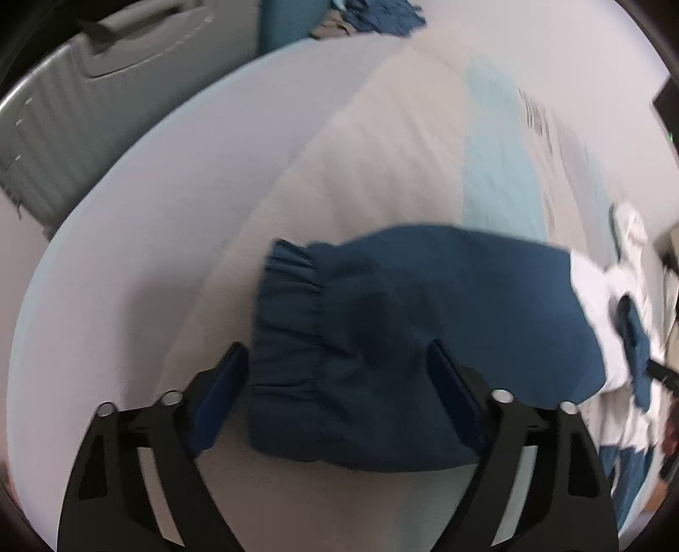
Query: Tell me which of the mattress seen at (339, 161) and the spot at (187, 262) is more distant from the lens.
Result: The mattress seen at (339, 161)
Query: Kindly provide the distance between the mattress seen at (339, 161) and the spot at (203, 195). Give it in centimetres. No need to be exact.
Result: Around 12 centimetres
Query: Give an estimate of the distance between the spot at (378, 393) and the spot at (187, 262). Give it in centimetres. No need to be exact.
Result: Around 15 centimetres
